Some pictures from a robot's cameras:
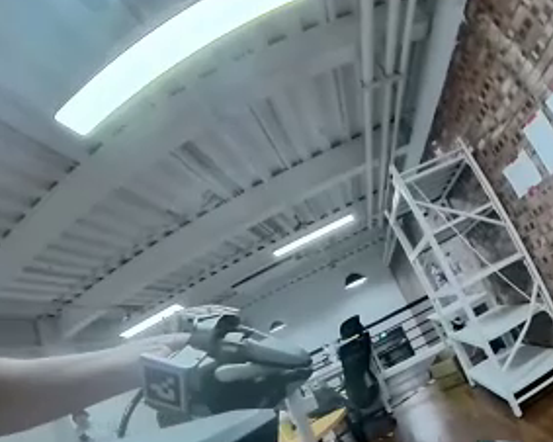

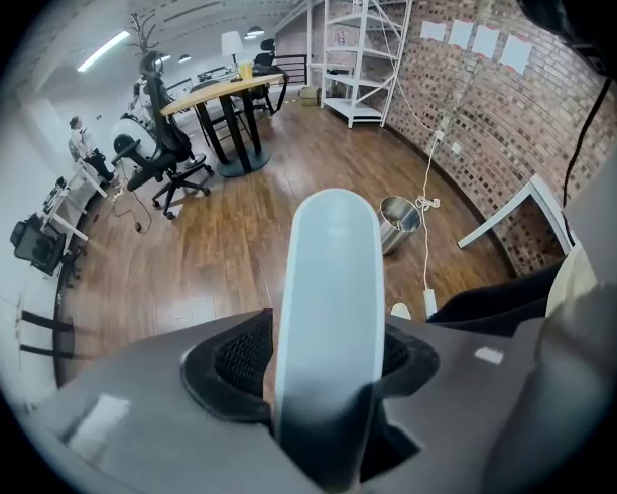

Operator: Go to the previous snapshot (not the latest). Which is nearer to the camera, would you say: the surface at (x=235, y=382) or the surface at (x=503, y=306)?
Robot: the surface at (x=235, y=382)
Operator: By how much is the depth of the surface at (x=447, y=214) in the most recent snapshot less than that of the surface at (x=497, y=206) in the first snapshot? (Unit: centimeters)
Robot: 61 cm
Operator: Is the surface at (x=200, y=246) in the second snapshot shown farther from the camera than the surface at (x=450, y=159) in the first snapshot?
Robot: nope
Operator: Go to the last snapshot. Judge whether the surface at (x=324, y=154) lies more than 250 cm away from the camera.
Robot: nope
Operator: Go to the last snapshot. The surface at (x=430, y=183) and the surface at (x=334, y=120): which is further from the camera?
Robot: the surface at (x=334, y=120)
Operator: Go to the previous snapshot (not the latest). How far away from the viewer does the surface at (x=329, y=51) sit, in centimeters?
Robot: 185 cm
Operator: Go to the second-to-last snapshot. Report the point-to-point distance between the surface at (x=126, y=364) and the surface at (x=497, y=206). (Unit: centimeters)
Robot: 217 cm
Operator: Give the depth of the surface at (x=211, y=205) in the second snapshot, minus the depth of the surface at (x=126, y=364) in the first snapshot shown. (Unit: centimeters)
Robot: 78 cm
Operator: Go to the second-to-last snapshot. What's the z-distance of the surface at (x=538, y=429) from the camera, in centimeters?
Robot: 97 cm
